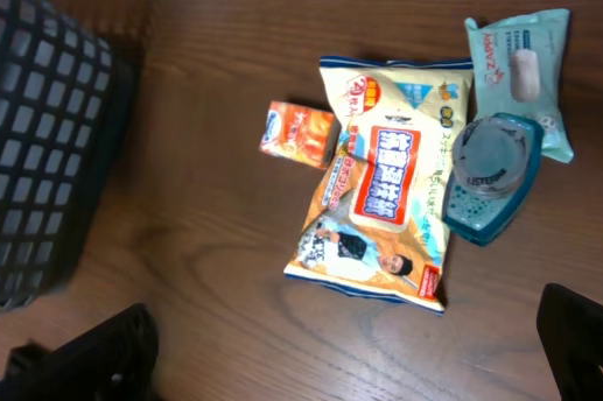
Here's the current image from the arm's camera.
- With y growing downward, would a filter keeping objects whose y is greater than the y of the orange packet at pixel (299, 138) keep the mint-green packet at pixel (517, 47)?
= no
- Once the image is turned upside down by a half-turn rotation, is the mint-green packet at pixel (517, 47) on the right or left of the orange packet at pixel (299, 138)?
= left
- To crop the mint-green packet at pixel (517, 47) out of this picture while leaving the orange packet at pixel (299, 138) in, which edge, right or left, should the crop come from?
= right
